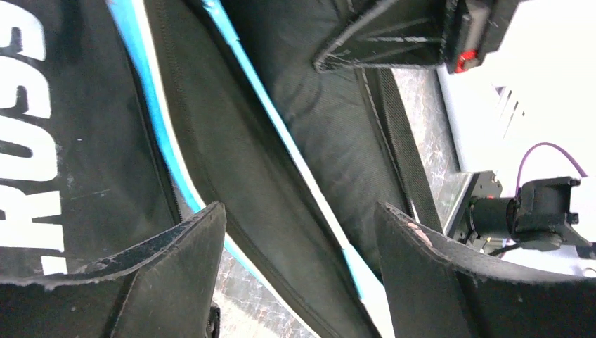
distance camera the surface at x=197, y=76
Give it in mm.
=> 235 millimeters.
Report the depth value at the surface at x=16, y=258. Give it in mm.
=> 195 millimeters.
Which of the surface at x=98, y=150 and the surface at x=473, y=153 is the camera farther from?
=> The surface at x=473, y=153.
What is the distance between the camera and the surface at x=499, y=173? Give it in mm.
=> 559 millimeters.
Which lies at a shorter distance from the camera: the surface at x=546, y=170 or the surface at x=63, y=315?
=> The surface at x=63, y=315.
